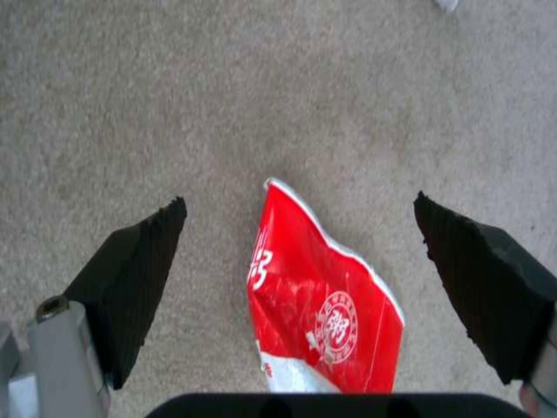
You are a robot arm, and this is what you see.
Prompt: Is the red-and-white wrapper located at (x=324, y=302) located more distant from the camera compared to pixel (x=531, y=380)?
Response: yes

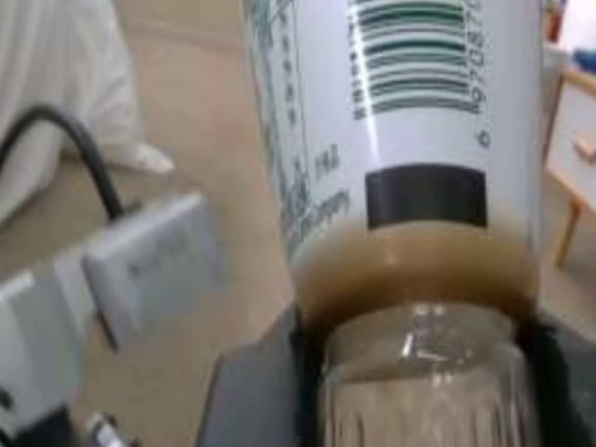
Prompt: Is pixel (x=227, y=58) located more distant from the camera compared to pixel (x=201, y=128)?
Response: yes

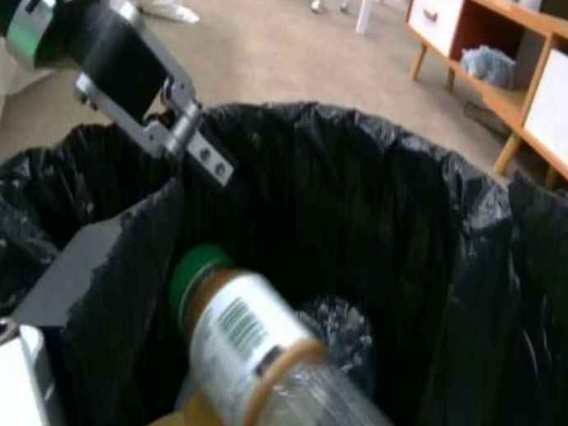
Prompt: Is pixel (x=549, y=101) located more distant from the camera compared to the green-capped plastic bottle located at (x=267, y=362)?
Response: yes

